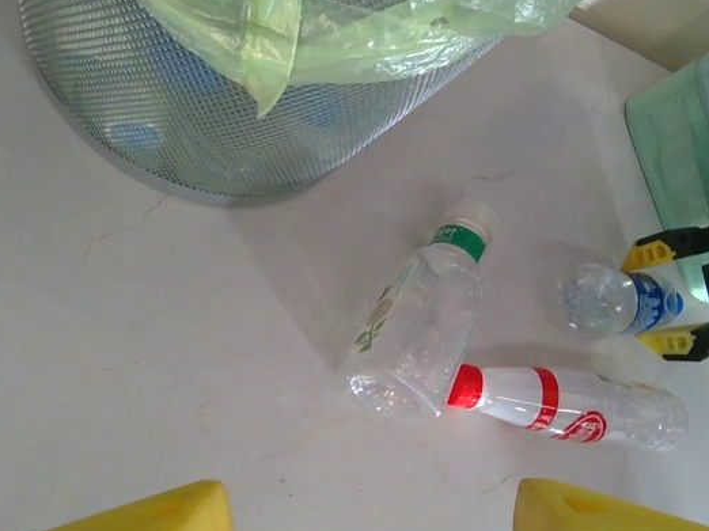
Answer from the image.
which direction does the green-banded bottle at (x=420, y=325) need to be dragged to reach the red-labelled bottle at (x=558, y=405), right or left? right
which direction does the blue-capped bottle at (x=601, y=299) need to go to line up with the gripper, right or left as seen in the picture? left
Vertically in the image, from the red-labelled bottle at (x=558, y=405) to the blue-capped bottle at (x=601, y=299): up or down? up
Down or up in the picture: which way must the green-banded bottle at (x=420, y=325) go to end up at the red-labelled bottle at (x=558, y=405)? down
